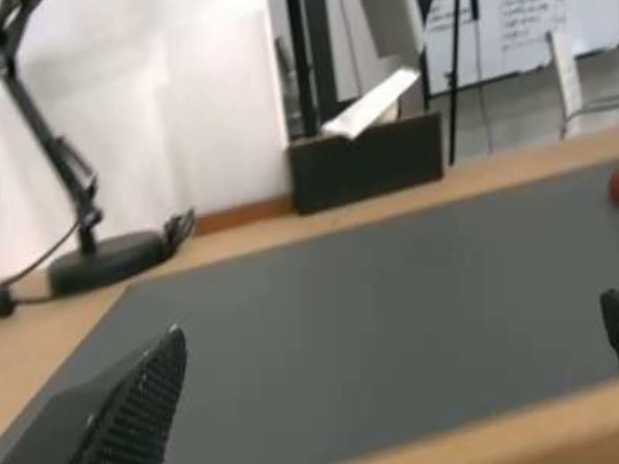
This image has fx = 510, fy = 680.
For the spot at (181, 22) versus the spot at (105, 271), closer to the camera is the spot at (105, 271).
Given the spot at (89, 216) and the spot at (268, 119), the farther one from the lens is the spot at (268, 119).
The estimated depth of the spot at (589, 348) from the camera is 25.2 cm.
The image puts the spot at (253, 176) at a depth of 83.6 cm.
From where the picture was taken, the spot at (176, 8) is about 79.7 cm away.
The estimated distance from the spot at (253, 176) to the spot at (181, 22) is 20.4 cm.
